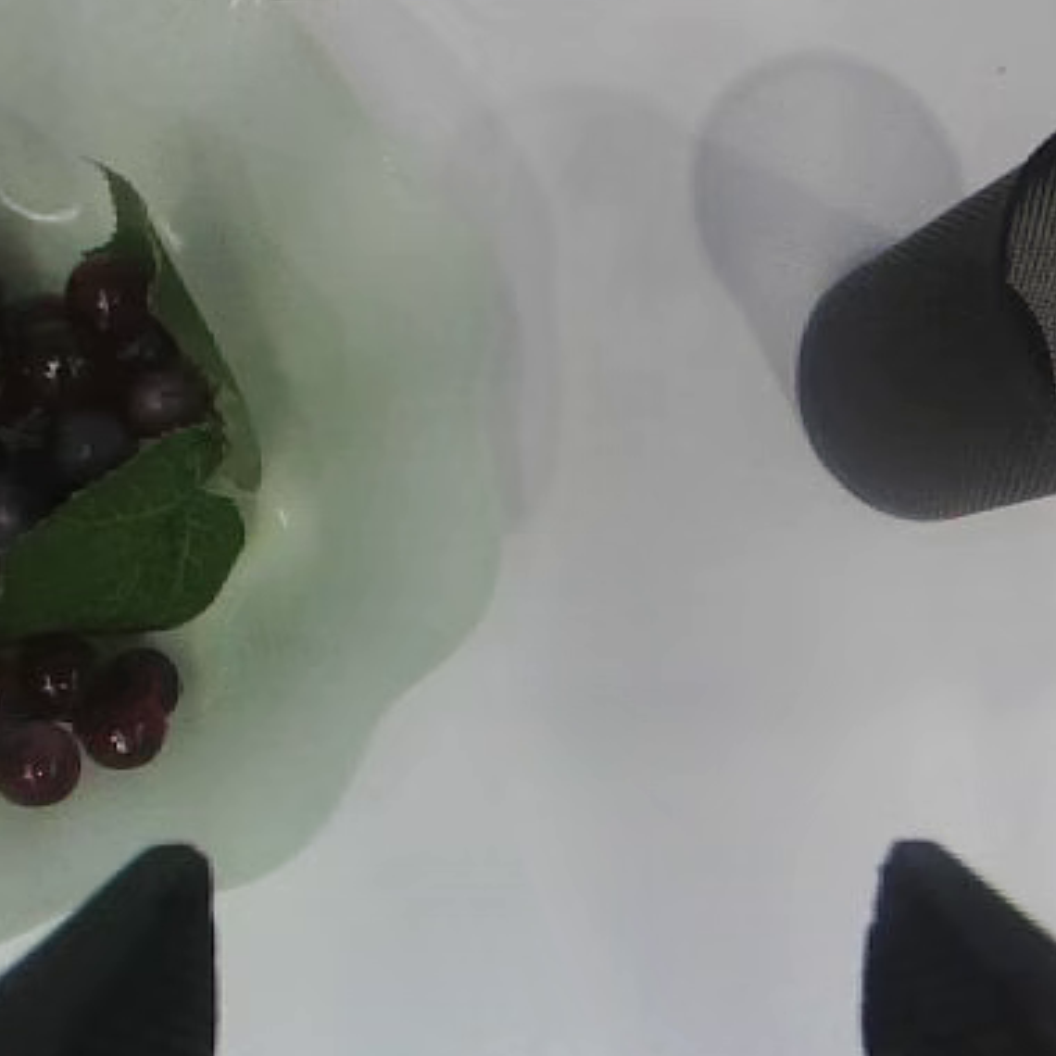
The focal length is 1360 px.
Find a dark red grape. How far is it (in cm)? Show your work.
Position in the image: (31, 768)
Edges: (33, 723), (33, 804)
Apparent size = 804 - 723 = 81 px
Real size ≈ 1.7 cm
Depth = focal length × real size / apparent size = 1360 × 1.7 / 81 = 28.5 cm
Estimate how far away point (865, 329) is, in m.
0.36
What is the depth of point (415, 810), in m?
0.36
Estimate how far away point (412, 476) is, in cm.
32.8
